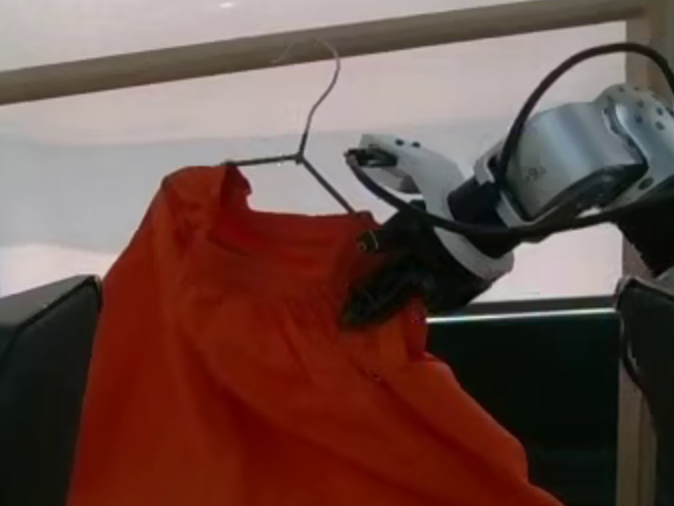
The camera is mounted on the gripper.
Q1. how far away is the wooden rail @ (247, 61) from point (523, 235)
A1. 26.9 cm

Q2. What is the direct line distance between point (389, 355) and point (325, 255)?
A2. 8.4 cm

Q3. So is point (325, 255) further from the camera than 20 cm, would you say? True or false?
A3. true

Q4. Nearer to camera: point (547, 225), or the wooden rail @ (247, 61)?
A4. point (547, 225)

